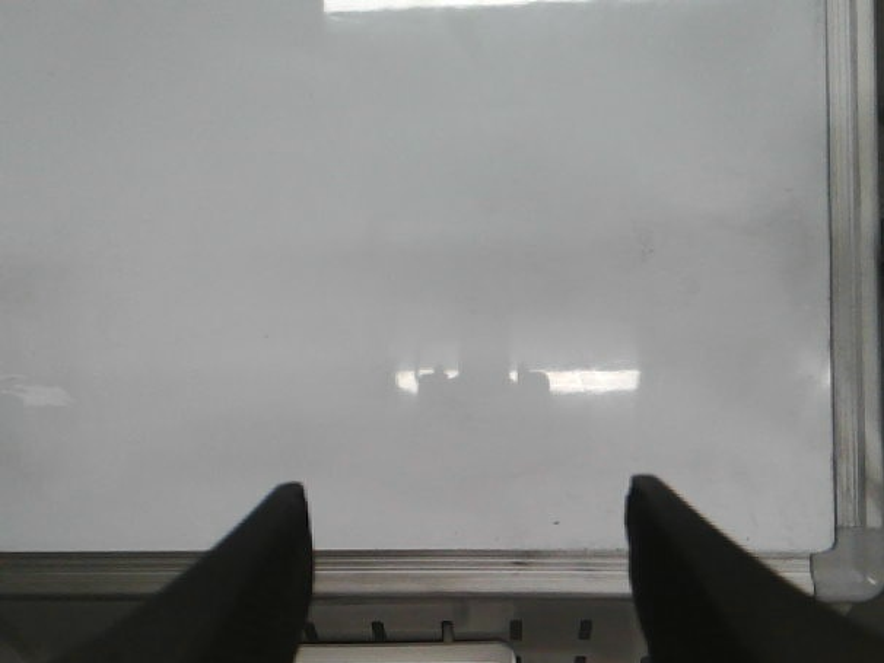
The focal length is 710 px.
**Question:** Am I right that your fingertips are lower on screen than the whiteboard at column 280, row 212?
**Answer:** yes

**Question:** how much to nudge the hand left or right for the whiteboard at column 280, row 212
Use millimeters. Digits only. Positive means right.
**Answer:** -80

